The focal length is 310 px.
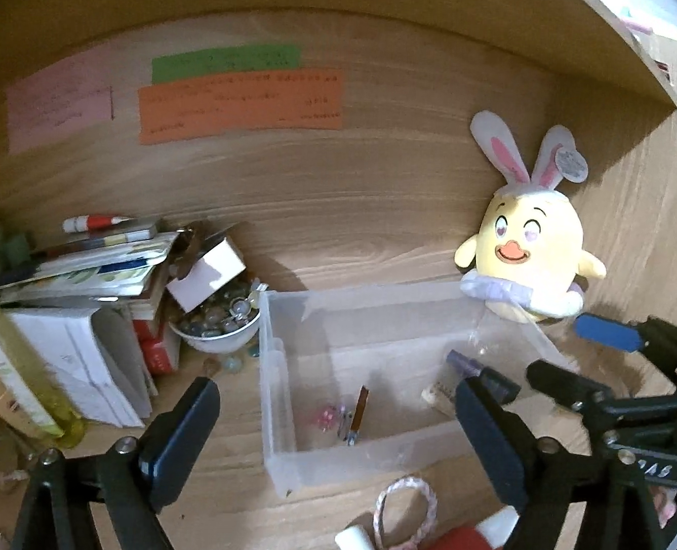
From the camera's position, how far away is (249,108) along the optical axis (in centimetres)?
26.6

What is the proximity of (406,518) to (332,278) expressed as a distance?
0.292m

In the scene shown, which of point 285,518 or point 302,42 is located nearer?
point 285,518

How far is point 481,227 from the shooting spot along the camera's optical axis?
40.2cm

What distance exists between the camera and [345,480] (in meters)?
0.201

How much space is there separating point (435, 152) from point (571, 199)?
216 mm

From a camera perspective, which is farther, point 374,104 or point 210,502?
point 374,104

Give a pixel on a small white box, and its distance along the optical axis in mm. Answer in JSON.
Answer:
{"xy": [206, 279], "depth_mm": 266}

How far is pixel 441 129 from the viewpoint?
1.103 feet

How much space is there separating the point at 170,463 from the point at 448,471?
0.231 metres

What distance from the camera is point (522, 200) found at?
0.322m

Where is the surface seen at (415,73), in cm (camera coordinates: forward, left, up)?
(29.0, -8.6, 22.8)

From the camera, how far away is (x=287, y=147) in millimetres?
301

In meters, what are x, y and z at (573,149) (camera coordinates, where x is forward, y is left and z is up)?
(0.311, -0.321, 0.178)

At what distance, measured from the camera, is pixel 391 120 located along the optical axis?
31.6 cm

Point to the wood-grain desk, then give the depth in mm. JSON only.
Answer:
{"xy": [247, 520], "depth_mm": 169}

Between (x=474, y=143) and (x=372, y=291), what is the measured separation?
0.247 metres

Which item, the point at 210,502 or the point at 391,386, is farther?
the point at 391,386

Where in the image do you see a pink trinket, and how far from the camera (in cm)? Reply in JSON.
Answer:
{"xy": [328, 416], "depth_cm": 25.6}

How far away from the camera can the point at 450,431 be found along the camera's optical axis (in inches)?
6.86
